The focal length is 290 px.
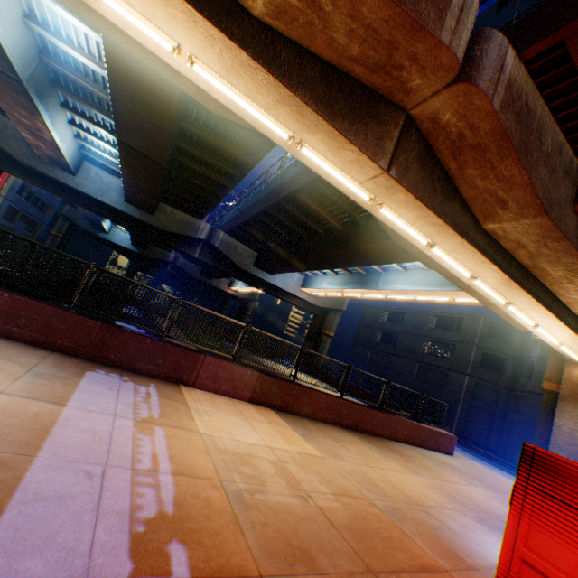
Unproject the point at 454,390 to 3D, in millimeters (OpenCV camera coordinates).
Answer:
(16074, 9855, 28031)

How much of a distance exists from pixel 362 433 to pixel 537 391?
20.8 metres

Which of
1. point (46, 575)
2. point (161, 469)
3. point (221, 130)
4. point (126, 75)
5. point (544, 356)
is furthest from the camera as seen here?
point (544, 356)

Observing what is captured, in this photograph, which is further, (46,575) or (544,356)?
(544,356)

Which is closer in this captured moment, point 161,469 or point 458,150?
point 161,469

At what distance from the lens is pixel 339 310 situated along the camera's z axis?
31797mm

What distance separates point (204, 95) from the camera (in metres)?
6.88

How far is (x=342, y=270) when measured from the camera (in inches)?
888

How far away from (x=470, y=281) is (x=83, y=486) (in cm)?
1082

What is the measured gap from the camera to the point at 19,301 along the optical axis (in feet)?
21.2

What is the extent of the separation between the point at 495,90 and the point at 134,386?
9531 mm

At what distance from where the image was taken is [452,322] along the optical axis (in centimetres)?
3119

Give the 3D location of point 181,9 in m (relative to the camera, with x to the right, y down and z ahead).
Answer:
(-1.63, -4.26, 4.41)

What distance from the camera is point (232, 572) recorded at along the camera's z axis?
2637 mm

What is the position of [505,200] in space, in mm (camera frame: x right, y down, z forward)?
(5072, -2065, 6777)

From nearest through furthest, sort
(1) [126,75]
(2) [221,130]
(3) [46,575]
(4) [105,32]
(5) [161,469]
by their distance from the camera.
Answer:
(3) [46,575] < (5) [161,469] < (4) [105,32] < (1) [126,75] < (2) [221,130]

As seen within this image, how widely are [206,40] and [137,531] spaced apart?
262 inches

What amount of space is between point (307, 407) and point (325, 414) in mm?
846

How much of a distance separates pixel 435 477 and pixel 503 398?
23.9 metres

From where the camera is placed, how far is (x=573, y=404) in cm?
1277

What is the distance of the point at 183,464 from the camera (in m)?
4.09

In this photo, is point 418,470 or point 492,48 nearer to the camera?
point 492,48

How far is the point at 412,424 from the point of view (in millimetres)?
12422
